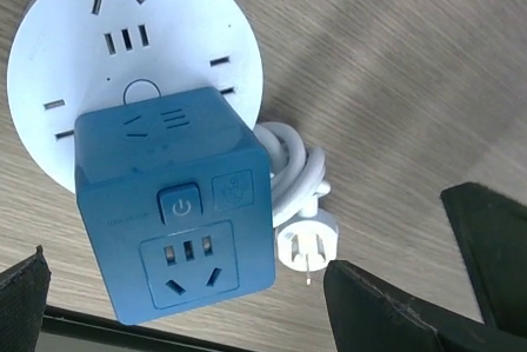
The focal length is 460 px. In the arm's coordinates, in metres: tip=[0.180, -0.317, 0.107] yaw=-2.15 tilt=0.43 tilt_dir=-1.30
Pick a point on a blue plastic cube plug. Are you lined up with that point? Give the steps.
Blue plastic cube plug: pixel (175, 225)
Spot straight below the gripper: (184, 261)
Offset right in the picture ≈ -0.003 m
Offset up in the picture ≈ 0.014 m
Picture right, in the arm's axes = (cos(yaw), sin(yaw)) = (cos(-2.15), sin(-2.15)) = (-0.547, -0.837)
Picture up, in the arm's axes = (-sin(yaw), cos(yaw)) = (0.837, -0.547)
Move = offset right * picture right + offset up * picture up = -0.003 * (-0.547, -0.837) + 0.014 * (0.837, -0.547) = (0.013, -0.005) m
Goal = tip + move = (0.180, -0.317) + (0.013, -0.005) = (0.193, -0.322) m
Distance to move = sqrt(0.013^2 + (-0.005)^2) = 0.014 m
Lined up (within 0.02 m)? 0.014 < 0.02, so yes
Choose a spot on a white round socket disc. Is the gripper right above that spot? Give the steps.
White round socket disc: pixel (75, 48)
Spot straight below the gripper: (184, 261)
Offset right in the picture ≈ -0.024 m
Offset up in the picture ≈ 0.057 m
Picture right, in the arm's axes = (cos(yaw), sin(yaw)) = (cos(-2.15), sin(-2.15)) = (-0.547, -0.837)
Picture up, in the arm's axes = (-sin(yaw), cos(yaw)) = (0.837, -0.547)
Move = offset right * picture right + offset up * picture up = -0.024 * (-0.547, -0.837) + 0.057 * (0.837, -0.547) = (0.061, -0.011) m
Goal = tip + move = (0.180, -0.317) + (0.061, -0.011) = (0.241, -0.328) m
Distance to move = sqrt(0.061^2 + (-0.011)^2) = 0.062 m
Lined up (within 0.02 m)? 0.062 >= 0.02, so no
